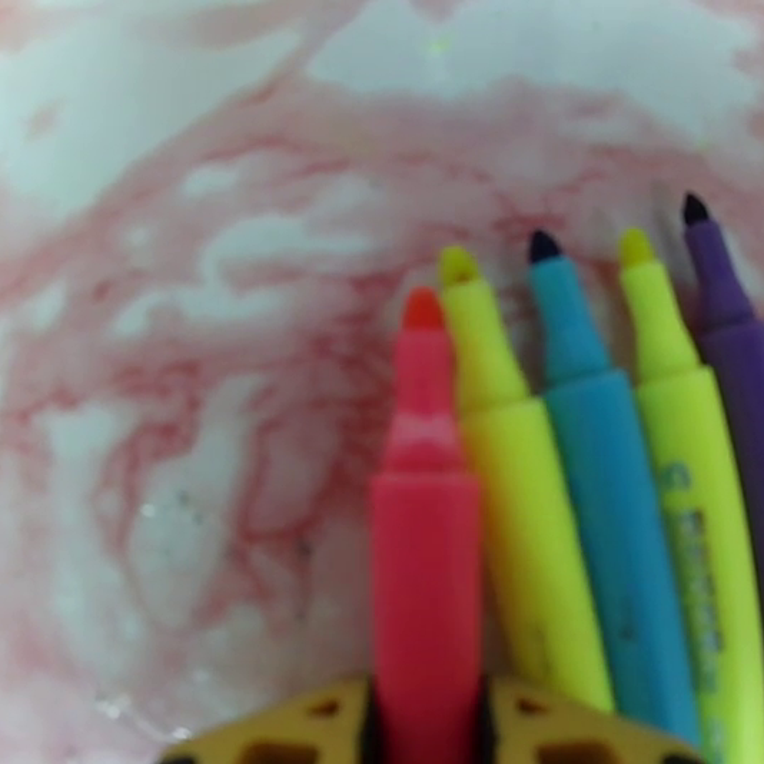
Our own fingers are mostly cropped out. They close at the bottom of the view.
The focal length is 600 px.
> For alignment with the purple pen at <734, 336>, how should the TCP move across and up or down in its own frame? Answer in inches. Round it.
right by 2, up by 2
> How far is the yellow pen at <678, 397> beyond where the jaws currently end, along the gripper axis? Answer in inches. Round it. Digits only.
1
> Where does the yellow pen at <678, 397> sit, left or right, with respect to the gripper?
right
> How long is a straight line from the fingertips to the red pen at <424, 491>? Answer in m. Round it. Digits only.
0.04
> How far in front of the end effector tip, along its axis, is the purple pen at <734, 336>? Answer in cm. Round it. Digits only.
3
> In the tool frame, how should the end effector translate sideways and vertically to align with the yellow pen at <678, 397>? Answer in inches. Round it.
right by 1, up by 2
